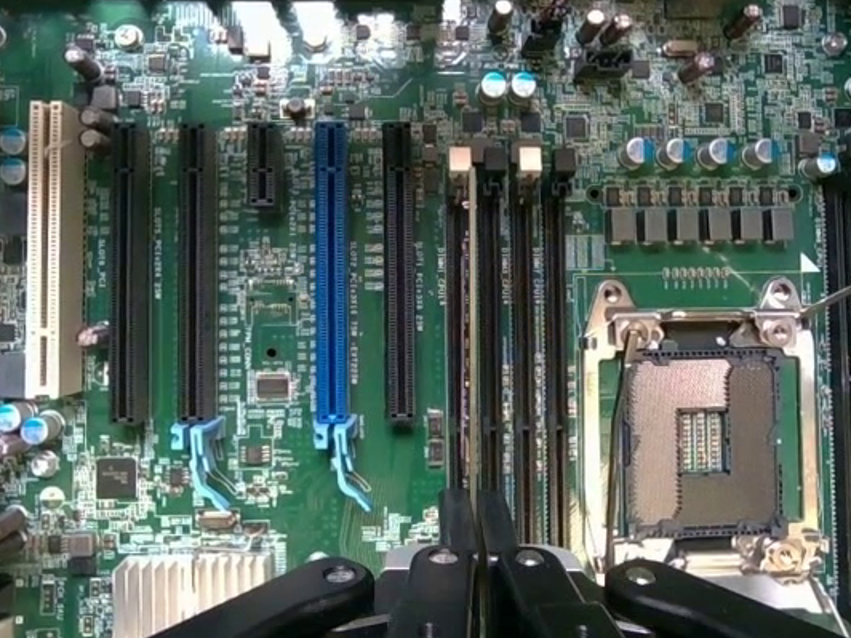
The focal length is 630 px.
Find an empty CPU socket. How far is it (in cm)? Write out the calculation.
Pixel: (701, 435)
Endpoints: (701, 352), (703, 535)
Size in the image = sqrt((703 - 701)**2 + (535 - 352)**2) = 183 px
True size ~ 5.8 cm
Depth = focal length * true size / size in the image = 630 * 5.8 / 183 = 20.0 cm
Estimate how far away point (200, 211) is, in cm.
19.4
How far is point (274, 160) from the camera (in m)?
0.194
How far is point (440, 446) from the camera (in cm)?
19.8
